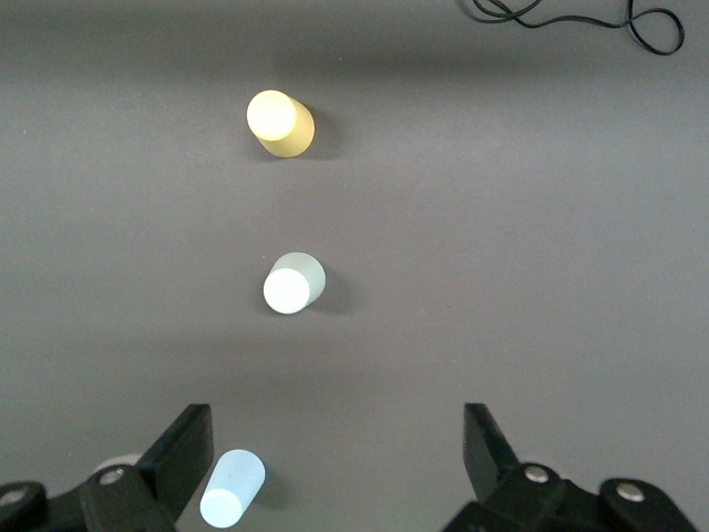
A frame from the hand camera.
[INFO] pixel (511, 336) z distance from camera (mm): 604
[INFO] pixel (325, 120) distance to camera (mm): 571
[INFO] distance from camera to pixel (517, 305) (mm): 597
[INFO] pixel (300, 379) distance from lens (mm): 625
[INFO] pixel (325, 120)–pixel (479, 152) distance (mm): 210
